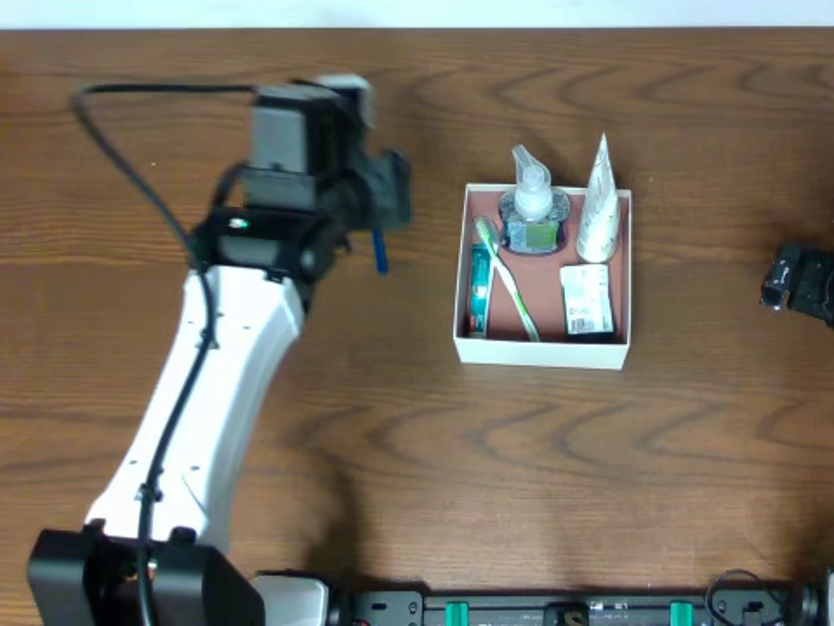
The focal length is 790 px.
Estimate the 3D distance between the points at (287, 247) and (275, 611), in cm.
27.2
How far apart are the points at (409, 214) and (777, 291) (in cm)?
37.6
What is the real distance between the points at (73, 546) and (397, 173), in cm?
38.6
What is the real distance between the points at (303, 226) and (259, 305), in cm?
6.7
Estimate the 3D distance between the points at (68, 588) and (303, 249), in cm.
23.5
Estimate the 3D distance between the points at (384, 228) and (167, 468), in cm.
31.9
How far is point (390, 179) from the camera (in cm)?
67.8
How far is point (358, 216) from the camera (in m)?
0.663
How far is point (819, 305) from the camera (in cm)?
77.6
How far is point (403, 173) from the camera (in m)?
0.702
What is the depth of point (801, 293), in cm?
77.5
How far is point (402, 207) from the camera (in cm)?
69.7
